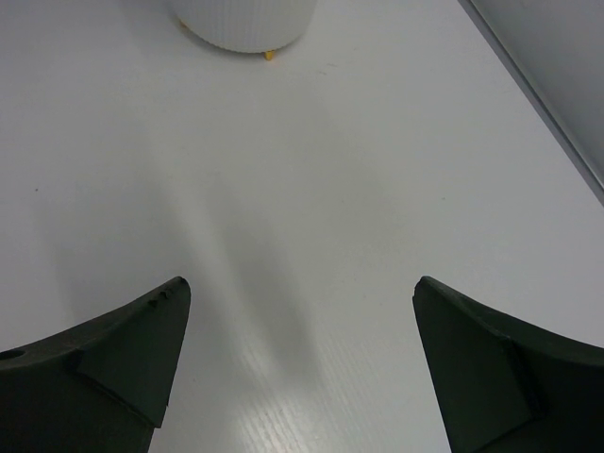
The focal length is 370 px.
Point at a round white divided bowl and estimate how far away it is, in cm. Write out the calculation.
Position in the image: (240, 25)
Edges: (187, 26), (307, 26)
Apparent size = 307 − 187 = 120 px
Actual size ≈ 10.9 cm
Distance = focal length × actual size ÷ apparent size = 370 × 10.9 ÷ 120 = 33.6 cm
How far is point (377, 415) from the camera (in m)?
0.284
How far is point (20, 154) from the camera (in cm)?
28.8
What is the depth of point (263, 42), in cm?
33.8
